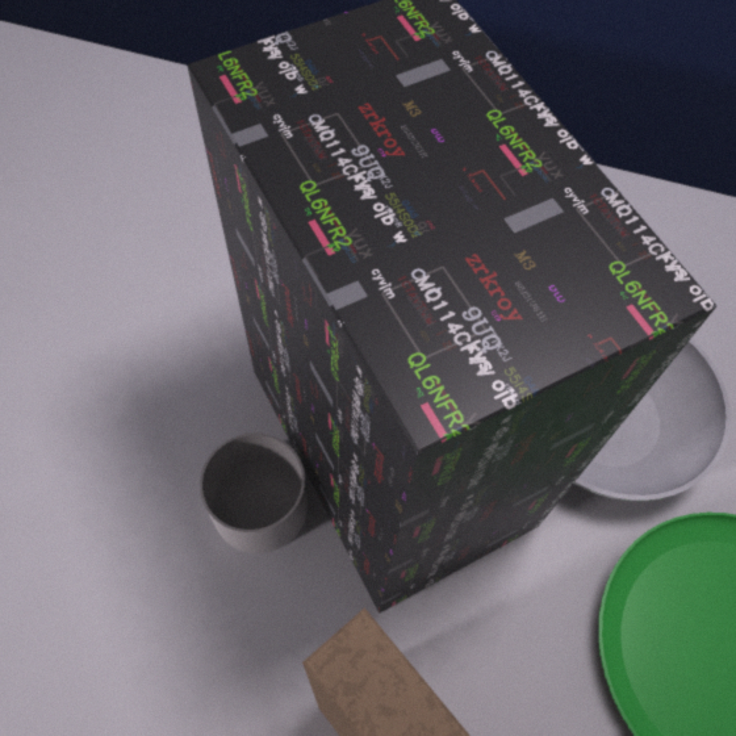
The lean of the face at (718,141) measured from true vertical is 0°.
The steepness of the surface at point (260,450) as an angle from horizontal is 90°.
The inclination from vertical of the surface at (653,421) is 88°.
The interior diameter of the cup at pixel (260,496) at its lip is 1.8 inches.
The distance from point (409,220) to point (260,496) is 8.5 inches.
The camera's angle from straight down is 28°.
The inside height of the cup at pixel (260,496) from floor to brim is 1.4 inches.
